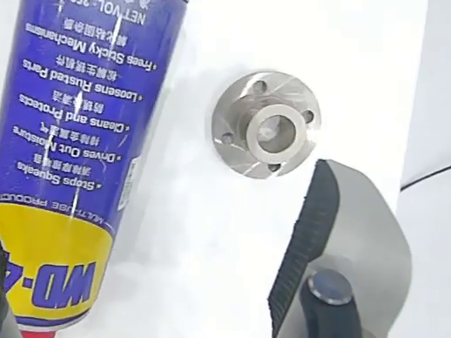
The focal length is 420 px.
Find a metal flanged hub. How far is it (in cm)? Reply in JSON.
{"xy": [268, 117], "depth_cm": 20.7}
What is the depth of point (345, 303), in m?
0.083
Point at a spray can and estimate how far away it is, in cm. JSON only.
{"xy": [98, 24], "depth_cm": 15.1}
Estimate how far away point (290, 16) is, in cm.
21.4
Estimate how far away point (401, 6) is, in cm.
21.3
